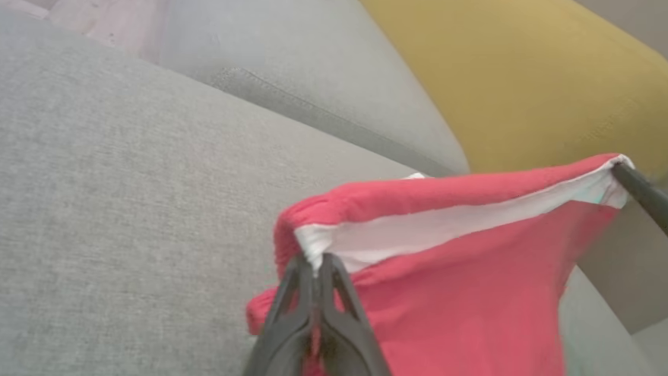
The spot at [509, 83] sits 82.4 cm from the camera.
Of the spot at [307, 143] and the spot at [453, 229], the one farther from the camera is the spot at [307, 143].
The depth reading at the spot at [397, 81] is 77.1 cm.
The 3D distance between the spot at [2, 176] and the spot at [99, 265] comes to 5.8 cm.
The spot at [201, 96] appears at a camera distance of 29.6 cm.
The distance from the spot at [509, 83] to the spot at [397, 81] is 24.7 cm.
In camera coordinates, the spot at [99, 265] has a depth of 14.5 cm.
